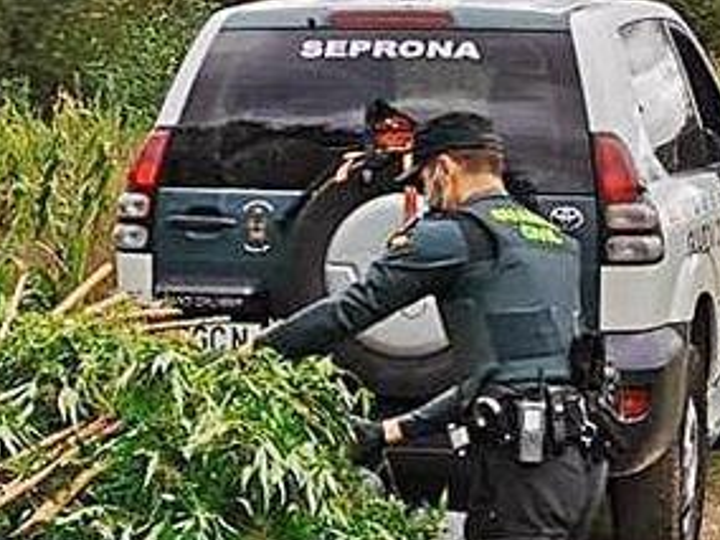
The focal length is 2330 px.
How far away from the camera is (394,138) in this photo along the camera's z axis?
688 cm

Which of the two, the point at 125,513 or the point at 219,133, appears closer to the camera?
the point at 125,513

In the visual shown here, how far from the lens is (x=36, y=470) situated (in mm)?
4497

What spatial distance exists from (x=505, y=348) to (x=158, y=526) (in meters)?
1.15

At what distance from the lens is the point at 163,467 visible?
4489 millimetres

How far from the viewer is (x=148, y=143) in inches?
292

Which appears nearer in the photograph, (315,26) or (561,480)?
(561,480)

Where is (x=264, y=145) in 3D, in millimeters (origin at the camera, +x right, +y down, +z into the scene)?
(-295, -385, 7238)

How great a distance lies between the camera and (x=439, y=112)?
7.04 m

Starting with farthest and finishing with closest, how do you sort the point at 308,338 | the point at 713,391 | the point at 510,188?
the point at 713,391 > the point at 510,188 > the point at 308,338

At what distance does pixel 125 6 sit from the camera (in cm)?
2646

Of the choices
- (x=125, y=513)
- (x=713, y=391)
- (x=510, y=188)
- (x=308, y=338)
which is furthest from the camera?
(x=713, y=391)

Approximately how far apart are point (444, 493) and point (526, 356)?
41.3 inches

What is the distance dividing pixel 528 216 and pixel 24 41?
66.9ft

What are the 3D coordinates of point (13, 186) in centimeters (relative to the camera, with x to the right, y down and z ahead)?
(-187, -45, 1257)

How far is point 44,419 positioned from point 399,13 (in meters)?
2.88

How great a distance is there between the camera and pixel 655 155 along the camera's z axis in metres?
7.34

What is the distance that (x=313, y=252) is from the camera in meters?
6.87

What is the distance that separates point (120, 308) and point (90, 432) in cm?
71

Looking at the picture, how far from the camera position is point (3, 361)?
4756mm

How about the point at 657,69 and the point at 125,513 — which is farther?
the point at 657,69

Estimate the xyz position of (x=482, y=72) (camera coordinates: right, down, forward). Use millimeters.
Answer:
(374, -601, 7114)

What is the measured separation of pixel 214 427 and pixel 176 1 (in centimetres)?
2446
